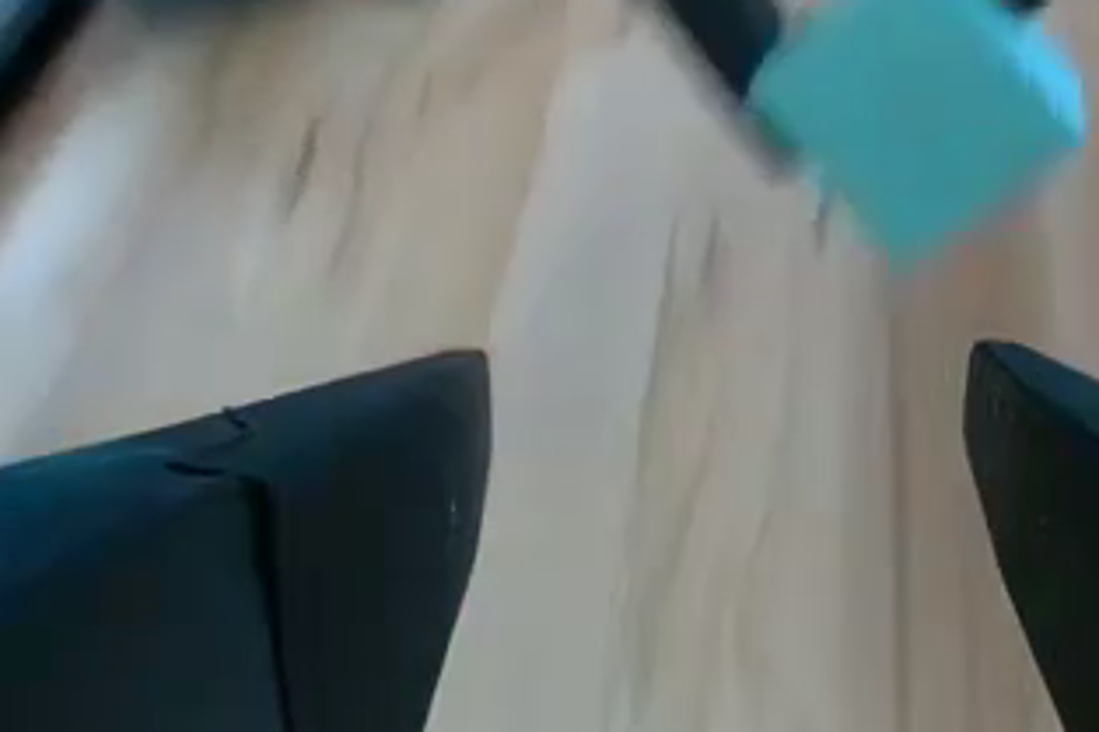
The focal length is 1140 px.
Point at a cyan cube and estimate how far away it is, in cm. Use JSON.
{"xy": [915, 89], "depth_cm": 14.5}
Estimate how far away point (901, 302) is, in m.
0.247
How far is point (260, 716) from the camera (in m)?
0.058
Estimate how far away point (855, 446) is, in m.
0.228
